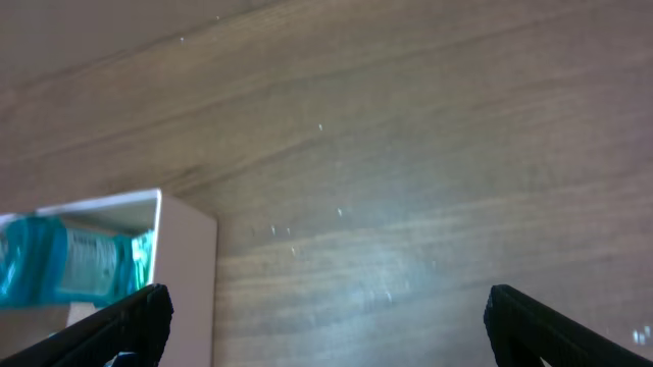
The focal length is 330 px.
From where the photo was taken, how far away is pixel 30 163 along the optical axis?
490 millimetres

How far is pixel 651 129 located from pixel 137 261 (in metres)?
0.533

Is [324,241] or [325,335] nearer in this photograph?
[325,335]

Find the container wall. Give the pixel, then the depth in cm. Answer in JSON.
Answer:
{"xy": [189, 285], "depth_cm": 30.8}

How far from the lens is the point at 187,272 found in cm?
30.7

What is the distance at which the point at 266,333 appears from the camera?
1.068ft

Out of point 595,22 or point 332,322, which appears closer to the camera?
point 332,322

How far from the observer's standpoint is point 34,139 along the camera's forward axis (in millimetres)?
509

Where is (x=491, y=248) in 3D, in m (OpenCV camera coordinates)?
(0.157, 0.062, 0.309)

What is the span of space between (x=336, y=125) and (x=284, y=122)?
0.222 ft

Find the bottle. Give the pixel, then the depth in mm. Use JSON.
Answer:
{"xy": [70, 266], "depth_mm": 295}

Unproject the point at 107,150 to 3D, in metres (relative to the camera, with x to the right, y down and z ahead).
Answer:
(-0.306, -0.045, 0.466)

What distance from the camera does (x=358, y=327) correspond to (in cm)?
30.9

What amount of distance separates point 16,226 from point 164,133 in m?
0.214

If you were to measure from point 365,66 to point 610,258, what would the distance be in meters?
0.320

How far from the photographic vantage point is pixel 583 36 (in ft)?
1.210

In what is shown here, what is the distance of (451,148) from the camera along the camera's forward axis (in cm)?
35.4

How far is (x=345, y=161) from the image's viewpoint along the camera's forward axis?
1.236 ft

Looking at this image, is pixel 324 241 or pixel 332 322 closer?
pixel 332 322
